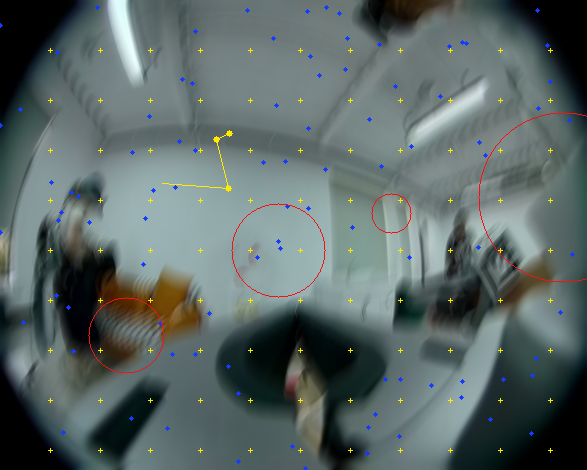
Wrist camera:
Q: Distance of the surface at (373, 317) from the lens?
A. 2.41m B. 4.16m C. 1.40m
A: C
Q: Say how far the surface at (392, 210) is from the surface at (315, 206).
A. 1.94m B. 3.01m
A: A
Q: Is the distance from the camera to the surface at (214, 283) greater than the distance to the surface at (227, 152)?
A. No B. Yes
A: A
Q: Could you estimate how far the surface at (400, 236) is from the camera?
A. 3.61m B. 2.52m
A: B
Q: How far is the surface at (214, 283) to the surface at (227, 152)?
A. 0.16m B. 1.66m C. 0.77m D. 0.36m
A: B
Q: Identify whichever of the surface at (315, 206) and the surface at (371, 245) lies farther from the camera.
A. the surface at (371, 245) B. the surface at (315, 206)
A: A
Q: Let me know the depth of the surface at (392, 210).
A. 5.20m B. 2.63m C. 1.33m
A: B
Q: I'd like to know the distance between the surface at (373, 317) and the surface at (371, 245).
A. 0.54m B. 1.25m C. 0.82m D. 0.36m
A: B
